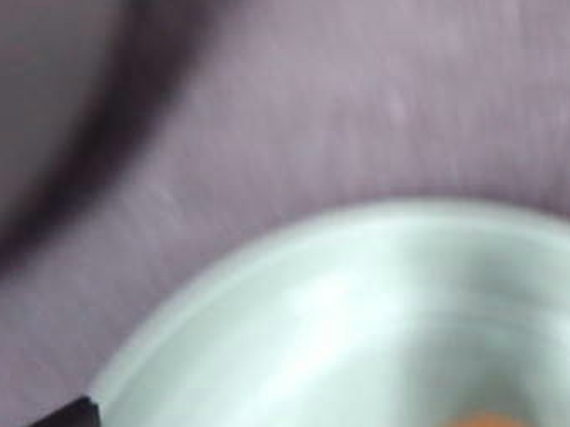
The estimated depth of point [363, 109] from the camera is 24 centimeters.
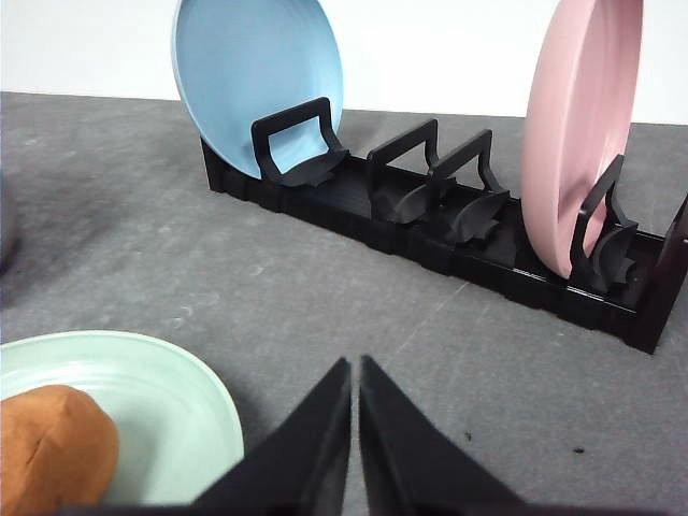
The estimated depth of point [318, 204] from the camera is 42 centimeters.
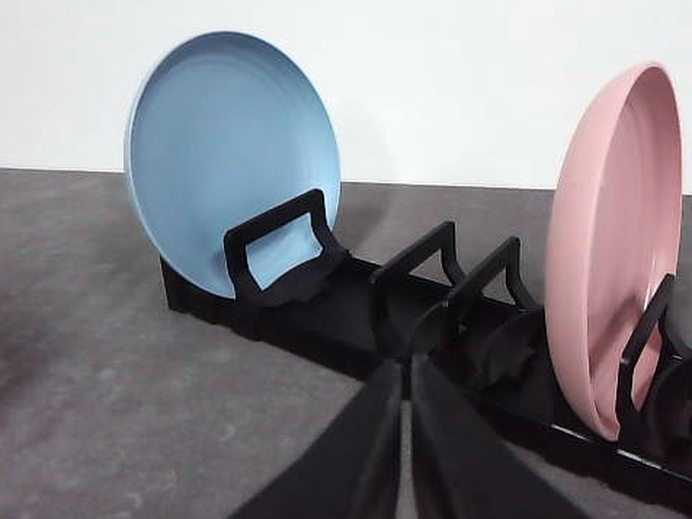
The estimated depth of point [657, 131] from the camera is 39 centimeters.
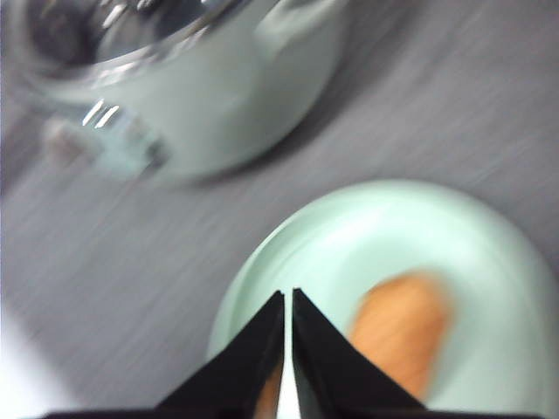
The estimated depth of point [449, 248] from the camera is 26 centimeters.
